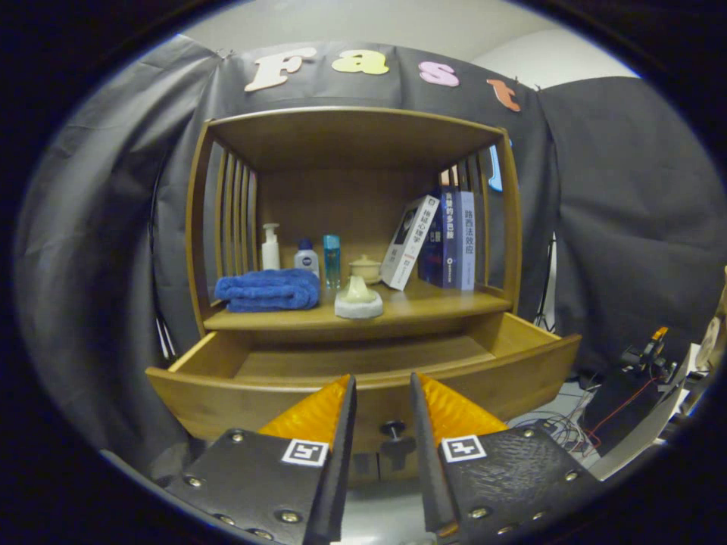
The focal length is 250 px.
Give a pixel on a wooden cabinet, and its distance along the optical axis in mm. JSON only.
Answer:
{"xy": [354, 227], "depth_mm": 695}

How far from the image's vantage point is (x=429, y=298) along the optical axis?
463 millimetres

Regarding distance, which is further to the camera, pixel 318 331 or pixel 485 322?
pixel 318 331

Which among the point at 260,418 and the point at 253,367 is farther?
the point at 253,367

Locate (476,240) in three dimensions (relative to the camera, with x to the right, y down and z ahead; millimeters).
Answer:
(250, -85, 509)

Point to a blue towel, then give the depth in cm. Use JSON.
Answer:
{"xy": [267, 291], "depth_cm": 38.3}

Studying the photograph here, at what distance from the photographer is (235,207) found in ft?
1.601

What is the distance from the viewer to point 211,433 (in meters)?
0.183

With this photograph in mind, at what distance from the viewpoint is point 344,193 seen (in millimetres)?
676

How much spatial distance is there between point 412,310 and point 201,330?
0.341 meters

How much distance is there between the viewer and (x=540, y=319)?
988 millimetres

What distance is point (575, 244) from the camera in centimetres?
83.7

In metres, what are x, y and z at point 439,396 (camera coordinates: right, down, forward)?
(0.037, 0.071, 0.105)

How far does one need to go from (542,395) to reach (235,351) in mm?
499

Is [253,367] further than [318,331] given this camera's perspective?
No

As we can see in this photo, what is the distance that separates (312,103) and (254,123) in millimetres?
486

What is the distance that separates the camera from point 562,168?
0.813 meters

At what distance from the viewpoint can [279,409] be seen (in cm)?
18.9

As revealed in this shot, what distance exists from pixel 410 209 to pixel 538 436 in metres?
0.649
